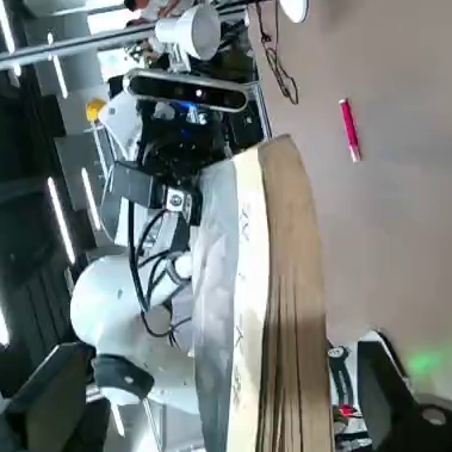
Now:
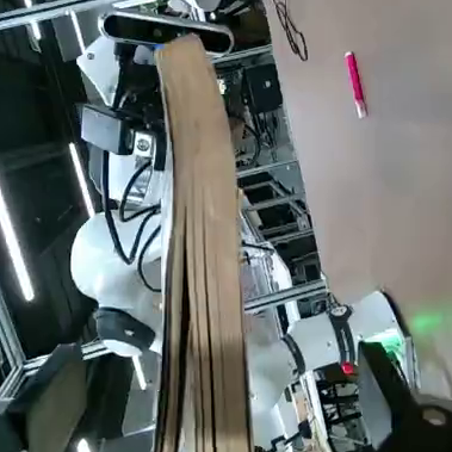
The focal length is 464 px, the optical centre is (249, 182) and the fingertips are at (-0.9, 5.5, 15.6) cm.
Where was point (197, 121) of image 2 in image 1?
[289, 205]
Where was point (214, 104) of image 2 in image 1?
[304, 191]
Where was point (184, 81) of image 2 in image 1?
[277, 171]
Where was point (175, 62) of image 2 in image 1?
[273, 156]
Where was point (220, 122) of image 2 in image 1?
[307, 205]
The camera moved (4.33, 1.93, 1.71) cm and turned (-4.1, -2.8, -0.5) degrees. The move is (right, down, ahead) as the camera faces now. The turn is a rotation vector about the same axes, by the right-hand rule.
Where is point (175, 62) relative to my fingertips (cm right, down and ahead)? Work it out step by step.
In image 1: (273, 156)
Lens distortion: small
Without the rotation = (273, 156) rotated by (4.1, 2.8, 0.5) degrees = (296, 123)
Shift in x = 296 - 175 = 121 px
Pixels from centre = 296 - 249 = 47 px
Depth = (focal length * move right - pixels from centre * move ahead) / shift = (464 * 4.33 - 47 * 1.71) / 121 = (2009.12 - 80.37) / 121 = 1928.75 / 121 = 15.9 cm
Right of the camera = (x - centre x) * depth / focal length = (175 - 249) * 15.9 / 464 = -2.5 cm
Down from the camera = (y - centre y) * depth / focal length = (62 - 182) * 15.9 / 464 = -4.1 cm
From the fingertips = (right, down, depth) - fingertips = (-2.5, -4.1, 15.9) - (-0.9, 5.5, 15.6) = (-1.6, -9.6, 0.3) cm
Between the fingers? no
